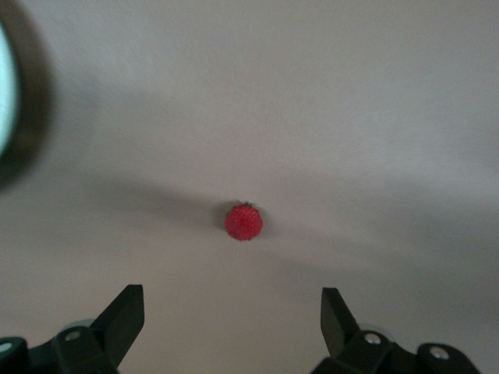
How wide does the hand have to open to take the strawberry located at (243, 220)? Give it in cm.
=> 3 cm
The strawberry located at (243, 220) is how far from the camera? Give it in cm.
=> 25 cm
